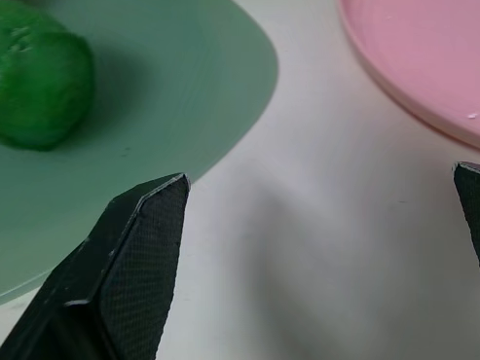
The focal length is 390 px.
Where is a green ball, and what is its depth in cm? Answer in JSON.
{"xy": [36, 80], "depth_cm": 13.0}
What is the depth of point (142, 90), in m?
0.18
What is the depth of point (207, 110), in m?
0.18
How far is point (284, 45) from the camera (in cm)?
20.9
